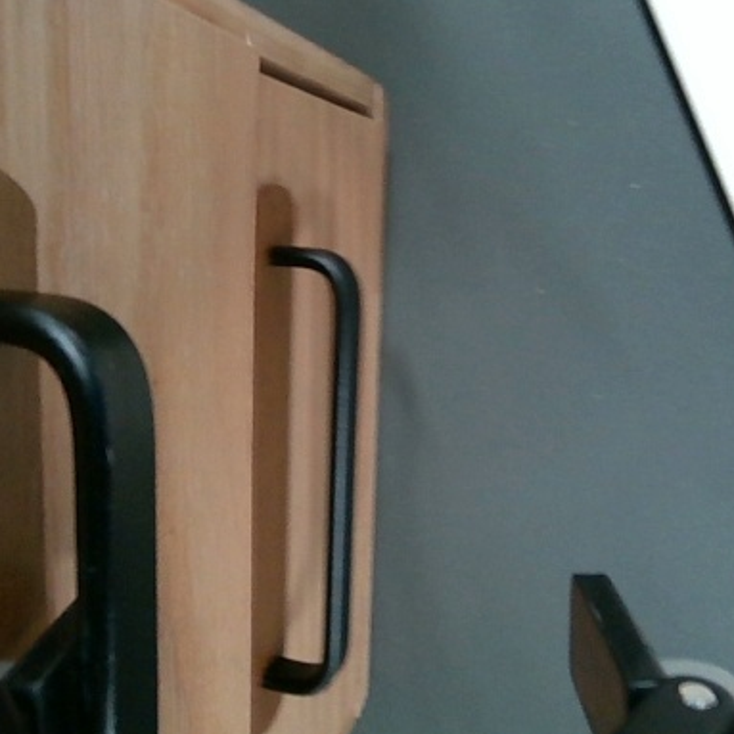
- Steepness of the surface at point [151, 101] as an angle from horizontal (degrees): 89 deg
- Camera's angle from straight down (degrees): 23 deg
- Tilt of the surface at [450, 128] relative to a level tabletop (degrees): 0 deg
